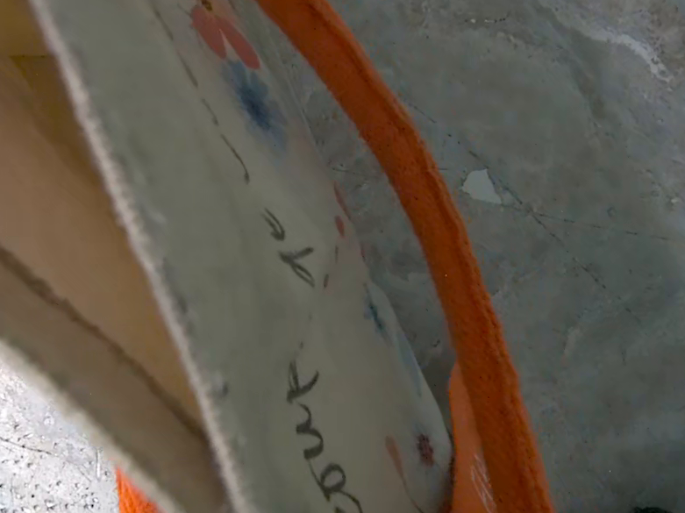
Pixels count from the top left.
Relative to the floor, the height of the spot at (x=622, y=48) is 0 inches.
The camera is 12 inches above the floor.
